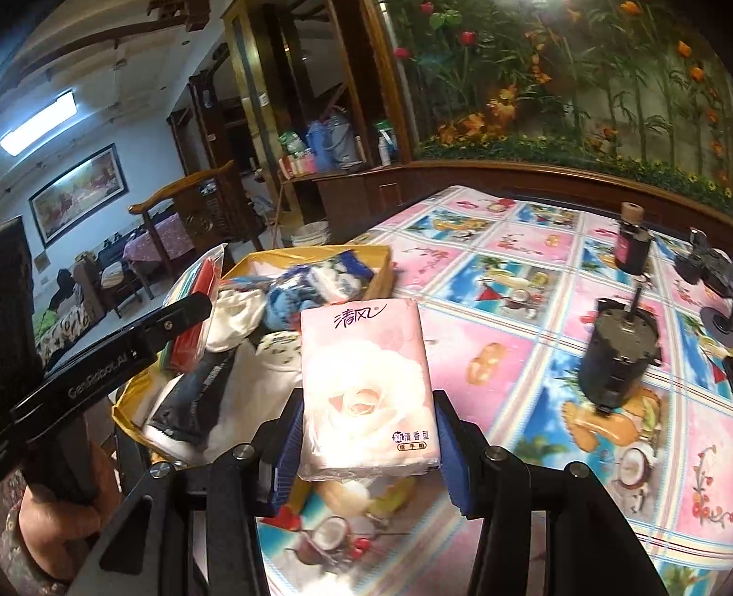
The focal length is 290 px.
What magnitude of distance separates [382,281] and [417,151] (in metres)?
1.390

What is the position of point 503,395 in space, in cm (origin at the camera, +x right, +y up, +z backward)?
(10.6, -7.4, -19.9)

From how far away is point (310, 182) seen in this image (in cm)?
210.7

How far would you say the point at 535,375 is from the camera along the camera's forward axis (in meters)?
0.205

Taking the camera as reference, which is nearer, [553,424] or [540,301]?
[553,424]

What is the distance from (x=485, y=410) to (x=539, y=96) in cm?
133.9

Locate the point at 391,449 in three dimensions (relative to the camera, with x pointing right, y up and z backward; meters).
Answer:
(0.008, -0.051, -0.089)

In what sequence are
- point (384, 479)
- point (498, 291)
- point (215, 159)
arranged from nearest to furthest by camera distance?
point (384, 479) → point (498, 291) → point (215, 159)

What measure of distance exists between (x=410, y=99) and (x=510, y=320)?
1.509m

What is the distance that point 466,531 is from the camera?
121 mm

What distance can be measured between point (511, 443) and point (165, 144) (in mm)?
5378

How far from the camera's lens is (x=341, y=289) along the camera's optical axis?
293mm

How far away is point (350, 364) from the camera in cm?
11.0

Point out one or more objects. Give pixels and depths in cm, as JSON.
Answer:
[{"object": "tissues", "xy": [367, 386], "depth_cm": 10.4}]

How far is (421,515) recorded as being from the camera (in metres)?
0.138

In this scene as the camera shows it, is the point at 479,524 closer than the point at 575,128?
Yes

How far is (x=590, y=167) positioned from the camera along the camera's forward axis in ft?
2.880

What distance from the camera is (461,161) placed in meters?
1.252
